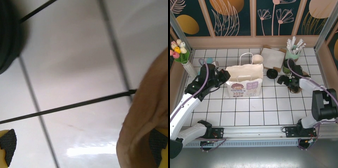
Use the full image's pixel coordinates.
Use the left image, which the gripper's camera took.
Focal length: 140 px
Q: What's the depth to the spot at pixel (13, 110)? (in inches)
A: 6.6 inches
Q: Distance of the spot at pixel (22, 103) from the lens? (in inches)
A: 6.3 inches
Q: Going by depth from the camera, is the spot at pixel (47, 112) the nearer one relative to the spot at pixel (137, 10)? True or false?
A: false
Q: Distance from camera: which is greater, the spot at pixel (149, 30) or the spot at pixel (90, 81)?
A: the spot at pixel (90, 81)
Q: Taking 10 inches as the threshold, is the spot at pixel (121, 87) beyond it from the camera? True or false?
A: false
Q: Report the point-to-point distance between the spot at pixel (121, 87) and the spot at pixel (13, 110). (in inches)
A: 5.2 inches
Q: If you measured straight from the spot at pixel (137, 10) to the spot at pixel (90, 81) with a ruler, what would you get? (in inches)
A: 2.6 inches
